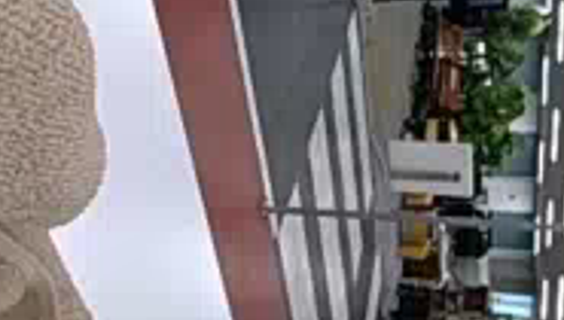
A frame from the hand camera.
Q: Depth order question: does the spot at (352, 144) come after the spot at (208, 25) going away from the camera?
A: yep
Q: Compared with the spot at (282, 196), is the spot at (504, 28) farther from the camera?
A: yep
Q: Tell me which of the spot at (260, 187) and the spot at (300, 89) is more distant from the lens.
A: The spot at (300, 89) lies farther out.
Q: How much distance separates the camera from the spot at (346, 227)?
A: It's roughly 6.1 metres from the lens.
Q: If you measured straight from the spot at (300, 89) to the spot at (504, 28) with a ruler, what would you get?
A: The distance is about 8.6 metres.
